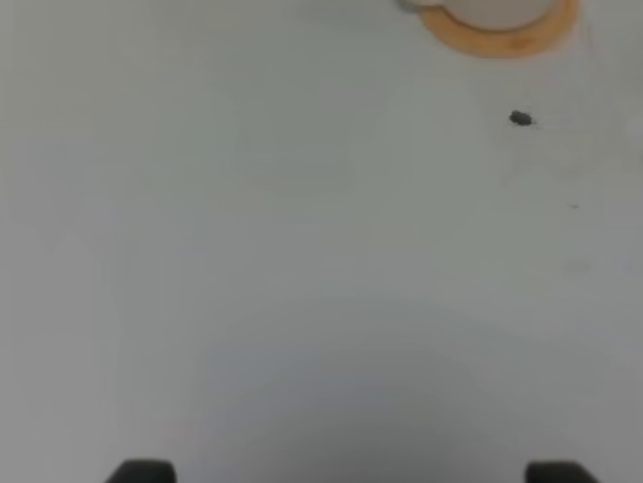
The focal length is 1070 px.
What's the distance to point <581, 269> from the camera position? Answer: 16.3 inches or so.
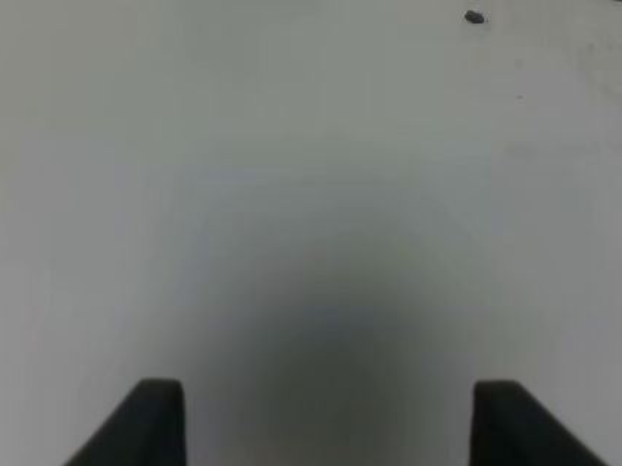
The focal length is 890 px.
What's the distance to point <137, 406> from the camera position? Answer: 4.3 inches or so.
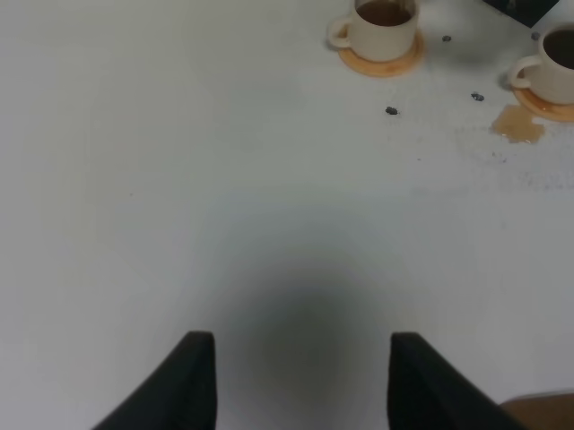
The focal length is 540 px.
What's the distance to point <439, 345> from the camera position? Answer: 13.4 inches or so.
